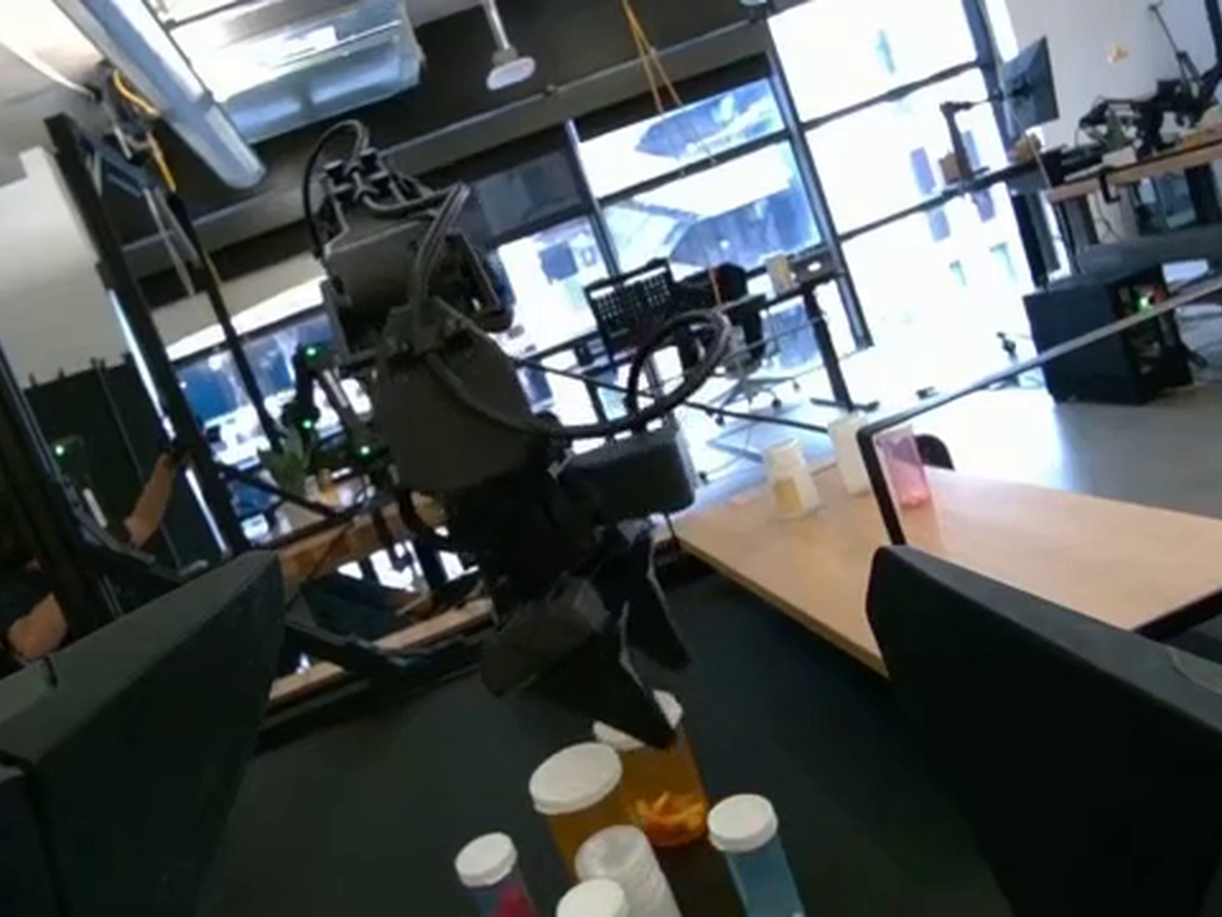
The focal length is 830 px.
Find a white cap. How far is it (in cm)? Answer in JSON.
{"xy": [576, 778], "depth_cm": 38.5}
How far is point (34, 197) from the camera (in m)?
3.54
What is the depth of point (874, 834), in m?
0.37
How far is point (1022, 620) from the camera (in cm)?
8.3
